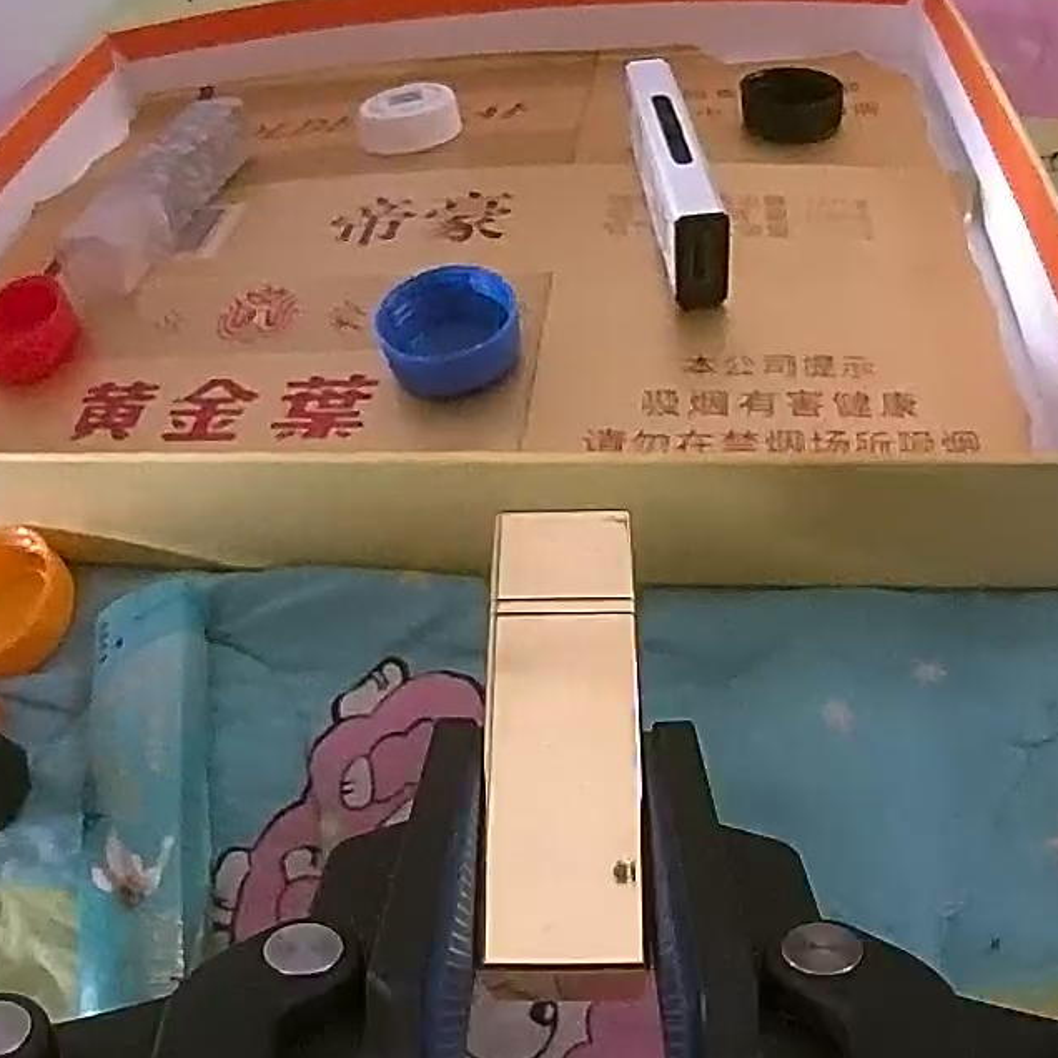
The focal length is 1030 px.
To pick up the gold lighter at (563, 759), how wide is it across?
1.8 centimetres.
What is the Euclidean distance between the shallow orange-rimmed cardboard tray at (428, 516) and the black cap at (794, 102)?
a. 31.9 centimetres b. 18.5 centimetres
b
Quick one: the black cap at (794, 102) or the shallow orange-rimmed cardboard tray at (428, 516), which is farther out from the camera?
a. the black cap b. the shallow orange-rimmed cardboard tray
a
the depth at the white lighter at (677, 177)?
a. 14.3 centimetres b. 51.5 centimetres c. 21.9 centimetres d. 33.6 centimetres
c
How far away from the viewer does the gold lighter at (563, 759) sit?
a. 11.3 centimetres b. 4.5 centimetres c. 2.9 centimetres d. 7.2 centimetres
a
